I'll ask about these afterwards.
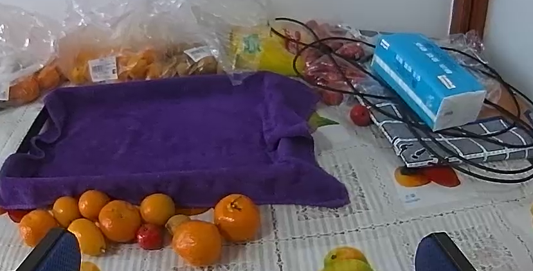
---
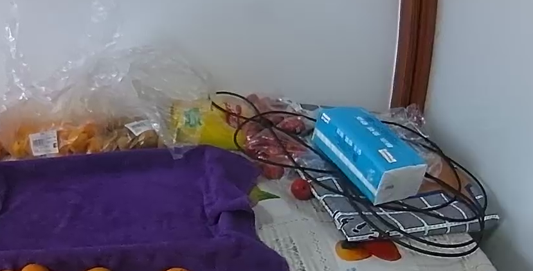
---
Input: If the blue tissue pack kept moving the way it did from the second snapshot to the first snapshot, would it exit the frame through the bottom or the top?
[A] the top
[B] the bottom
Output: [A] the top
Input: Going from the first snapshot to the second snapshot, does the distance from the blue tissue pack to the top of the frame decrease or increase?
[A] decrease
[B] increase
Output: [B] increase
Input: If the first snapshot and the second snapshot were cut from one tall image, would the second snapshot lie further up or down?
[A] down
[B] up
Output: [B] up
